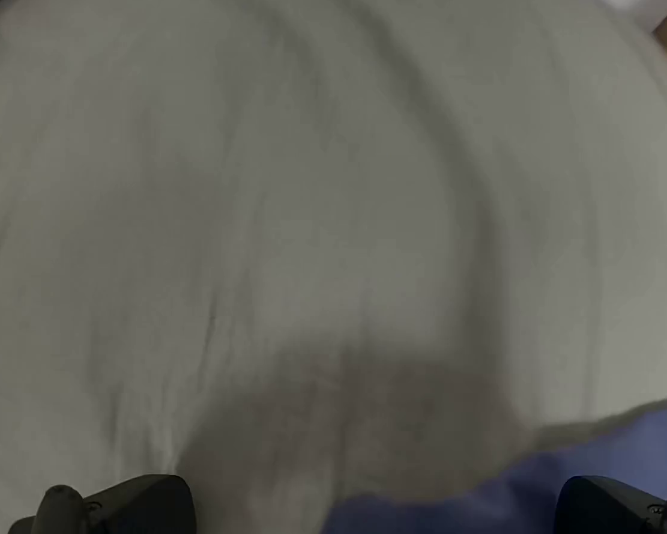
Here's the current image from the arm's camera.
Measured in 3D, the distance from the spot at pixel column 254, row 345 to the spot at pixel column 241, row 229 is 3.4 centimeters.
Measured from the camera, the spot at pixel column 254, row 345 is 8.4 centimeters away.
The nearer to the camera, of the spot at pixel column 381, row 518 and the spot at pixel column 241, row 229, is the spot at pixel column 381, row 518.
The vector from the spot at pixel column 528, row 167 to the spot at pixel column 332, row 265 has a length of 9.1 centimeters.
